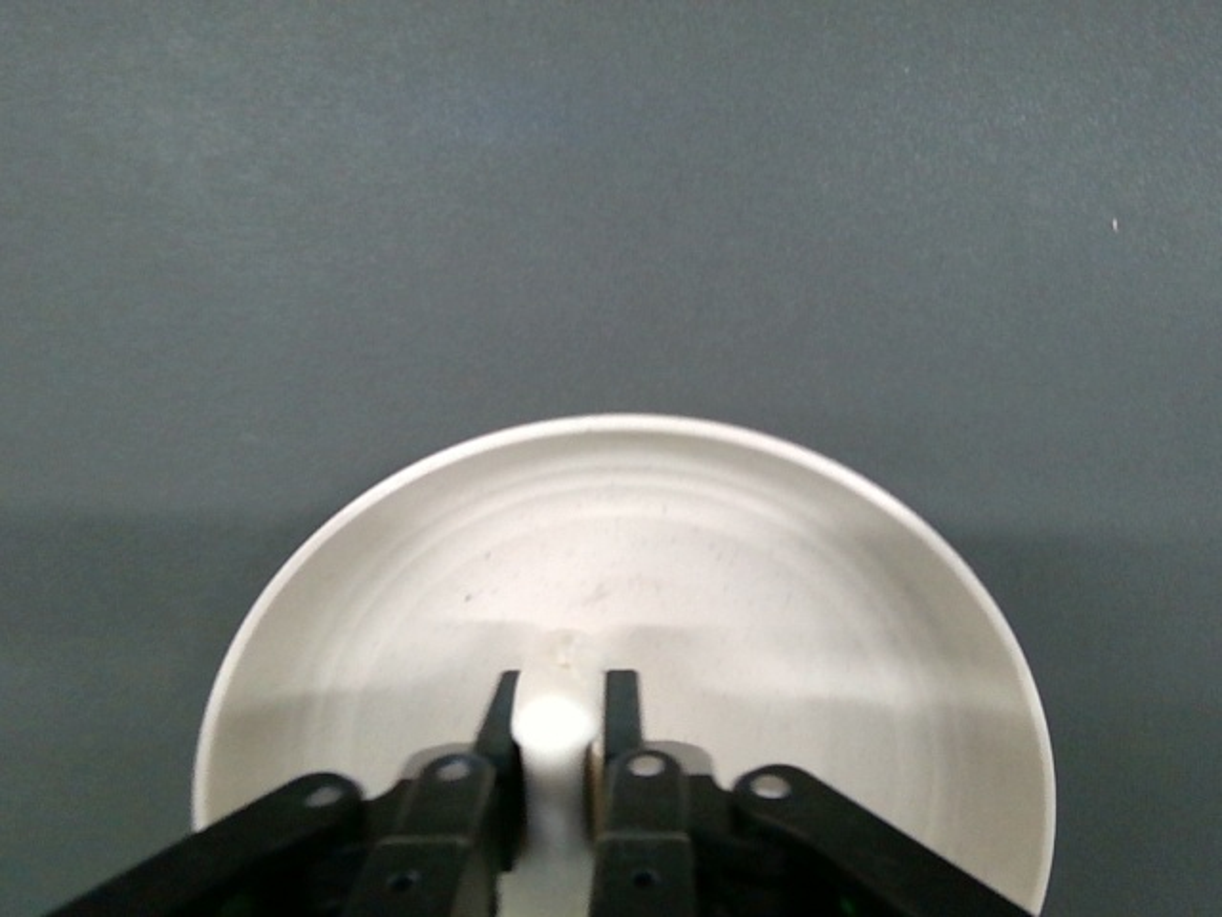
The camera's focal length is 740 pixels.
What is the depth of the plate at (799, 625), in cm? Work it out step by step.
True size ~ 17.9 cm
Opposite edges: (256, 603), (1031, 681)
Size in the image = sqrt((1031 - 256)**2 + (681 - 603)**2) = 779 px
Distance from the camera = focal length * true size / size in the image = 740 * 17.9 / 779 = 17.0 cm
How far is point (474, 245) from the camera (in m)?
0.177
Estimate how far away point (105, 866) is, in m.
0.203
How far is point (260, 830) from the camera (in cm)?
10.4
